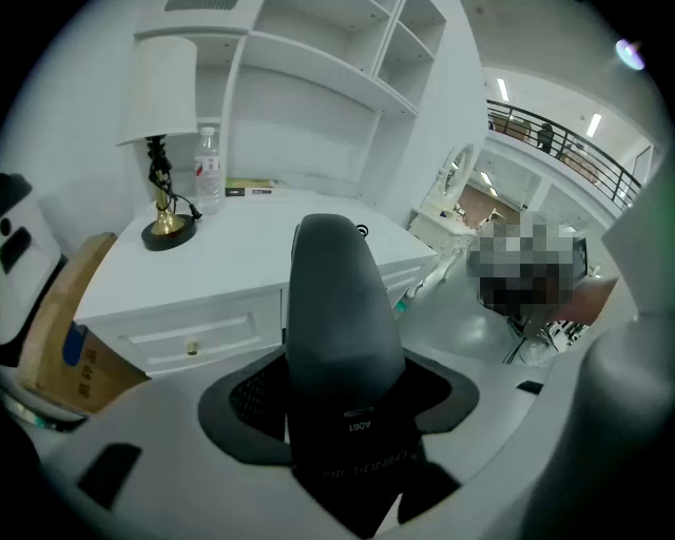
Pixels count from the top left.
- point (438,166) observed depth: 106.9 cm
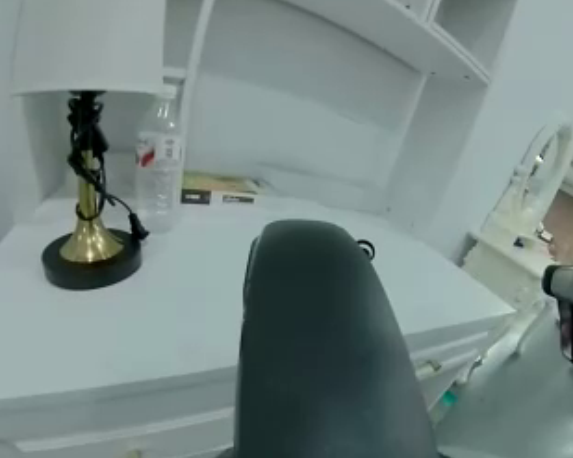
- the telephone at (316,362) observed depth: 8.0 cm
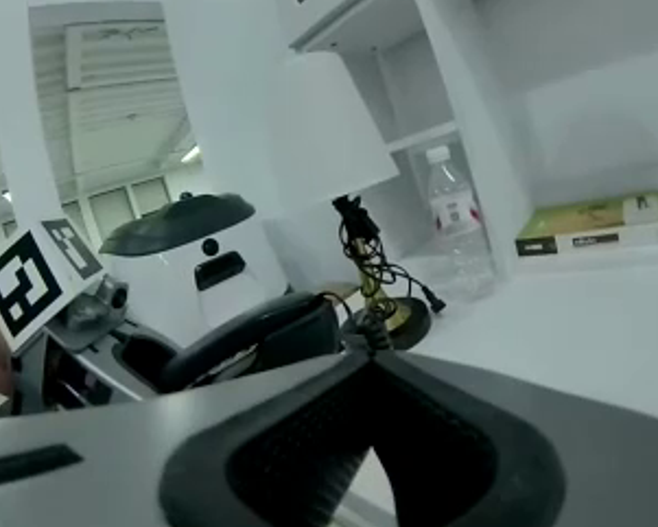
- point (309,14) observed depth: 46.8 cm
